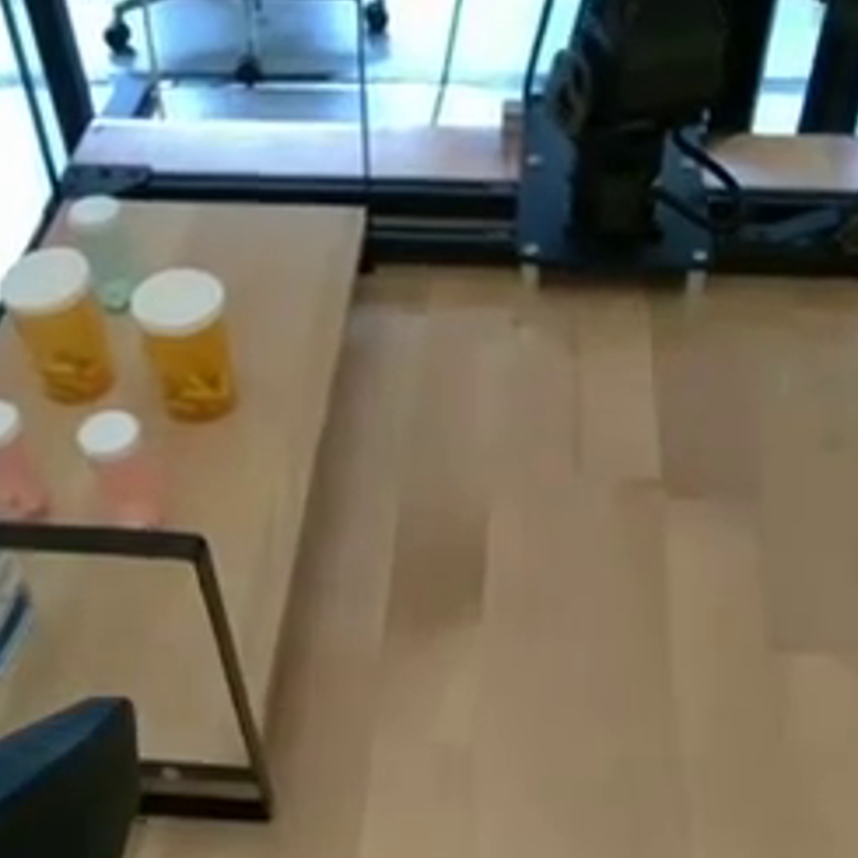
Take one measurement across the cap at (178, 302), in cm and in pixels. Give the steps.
True size ≈ 4.4 cm
Edges: (131, 302), (222, 302)
Size in pixels = 222 - 131 = 91 px
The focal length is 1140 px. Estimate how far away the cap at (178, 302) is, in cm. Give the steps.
Depth = focal length · true size / size in pixels = 1140 · 4.4 / 91 = 55.1 cm
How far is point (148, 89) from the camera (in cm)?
241.1
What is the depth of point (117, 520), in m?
0.531
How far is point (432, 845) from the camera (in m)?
0.483
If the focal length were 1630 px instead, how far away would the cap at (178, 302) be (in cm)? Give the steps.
Depth = focal length · true size / size in pixels = 1630 · 4.4 / 91 = 78.8 cm
